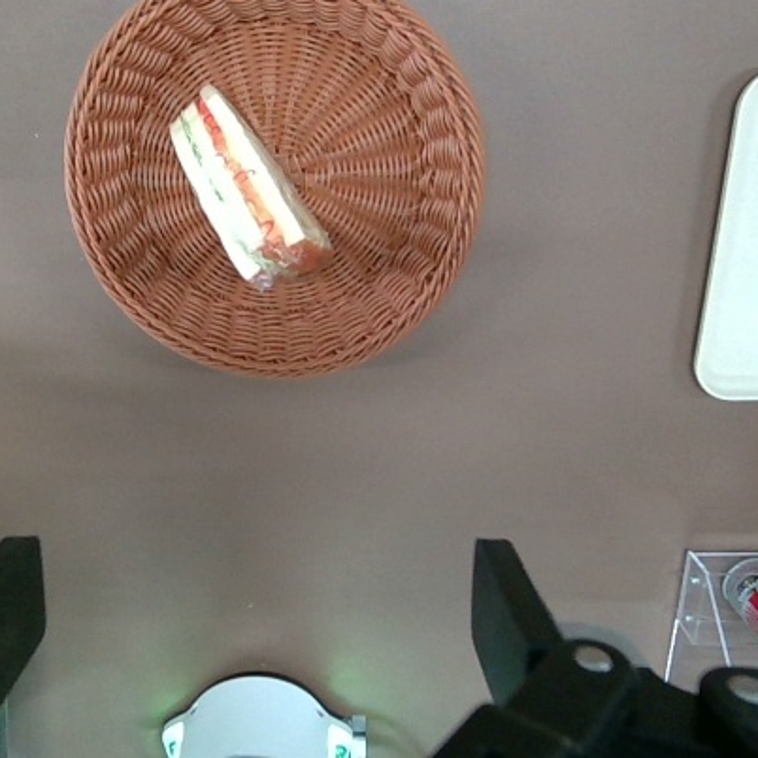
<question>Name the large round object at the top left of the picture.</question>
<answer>A brown woven basket.</answer>
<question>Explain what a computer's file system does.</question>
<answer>A file system organises how data is stored, named and retrieved on a storage device.</answer>
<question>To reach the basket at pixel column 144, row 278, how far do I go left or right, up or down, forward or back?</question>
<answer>12 cm left, 1 cm up, 40 cm forward</answer>
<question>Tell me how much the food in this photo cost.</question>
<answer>Can't tell from the photo.</answer>
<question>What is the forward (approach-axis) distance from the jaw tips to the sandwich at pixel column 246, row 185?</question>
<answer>About 33 cm</answer>
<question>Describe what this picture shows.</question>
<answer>A wrapped sandwich lies in a round brown woven basket on a grey-brown surface, with part of a white tray at the right, a clear container holding a can at the lower right, a rounded white device at the bottom, and black gripper parts at the lower edges.</answer>
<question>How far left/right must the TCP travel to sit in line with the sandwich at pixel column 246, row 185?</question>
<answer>3 cm left</answer>
